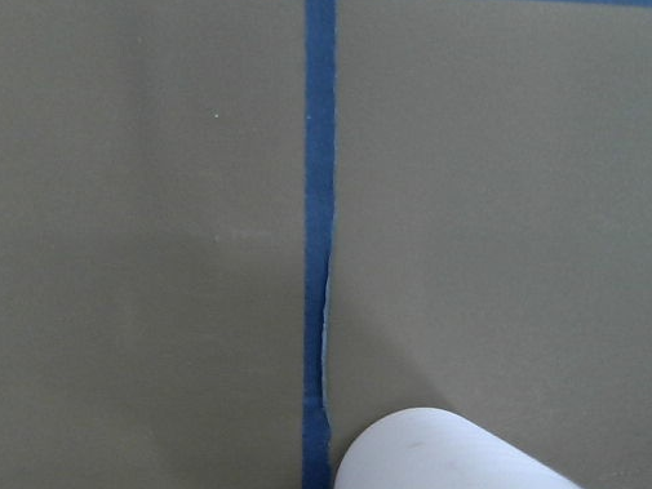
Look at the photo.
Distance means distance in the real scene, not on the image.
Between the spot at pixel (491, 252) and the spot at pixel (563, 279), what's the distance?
A straight line from the spot at pixel (491, 252) to the spot at pixel (563, 279) would be 1.1 inches long.

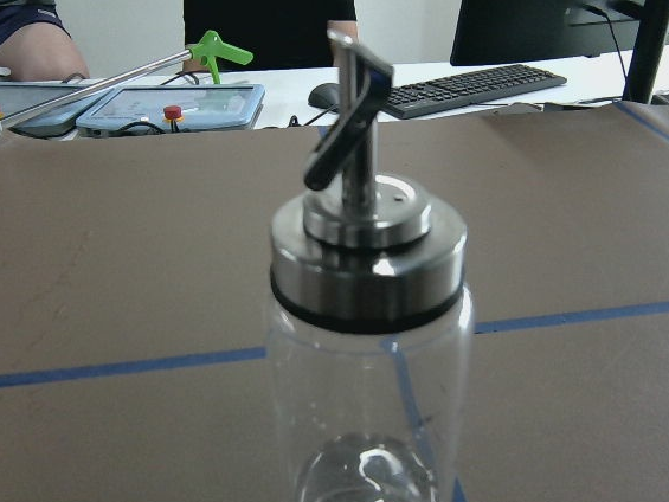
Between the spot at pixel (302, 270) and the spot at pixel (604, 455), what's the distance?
A straight line from the spot at pixel (302, 270) to the spot at pixel (604, 455) would be 9.0 inches long.

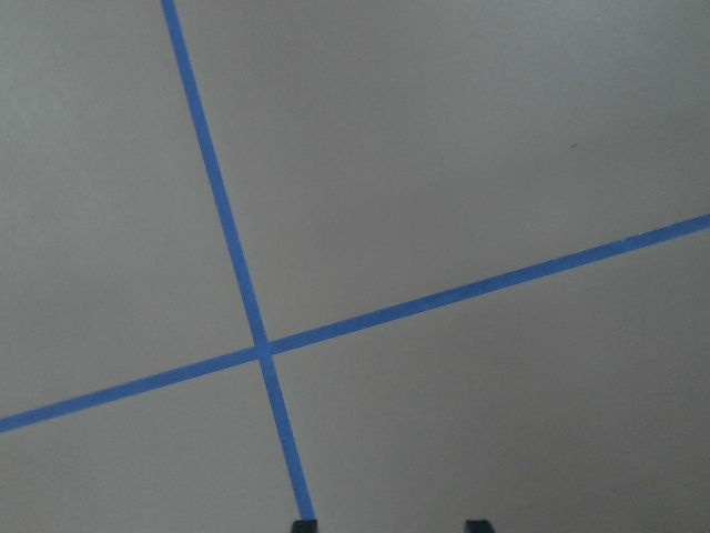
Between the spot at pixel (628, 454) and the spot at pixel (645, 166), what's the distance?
A straight line from the spot at pixel (628, 454) to the spot at pixel (645, 166) would be 8.0 inches long.

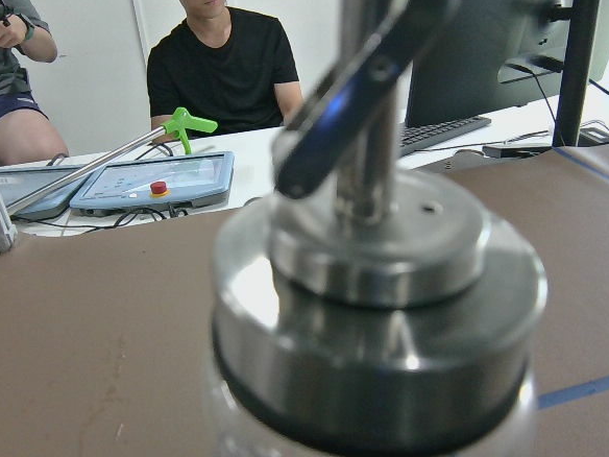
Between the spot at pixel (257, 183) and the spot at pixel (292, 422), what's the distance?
A straight line from the spot at pixel (257, 183) to the spot at pixel (292, 422) would be 32.6 inches long.

